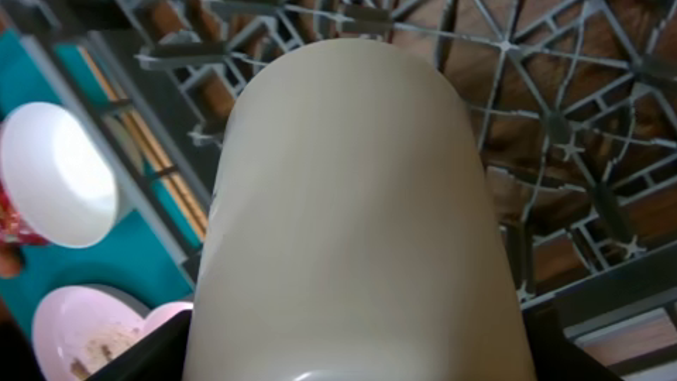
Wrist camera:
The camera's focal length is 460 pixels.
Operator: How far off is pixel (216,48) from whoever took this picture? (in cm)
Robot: I'd say 30.8 cm.
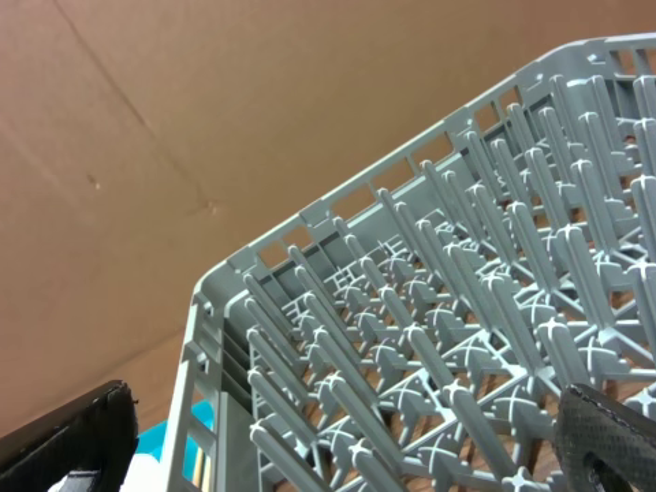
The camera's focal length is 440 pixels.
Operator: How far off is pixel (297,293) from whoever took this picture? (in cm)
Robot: I'd say 51.7 cm.
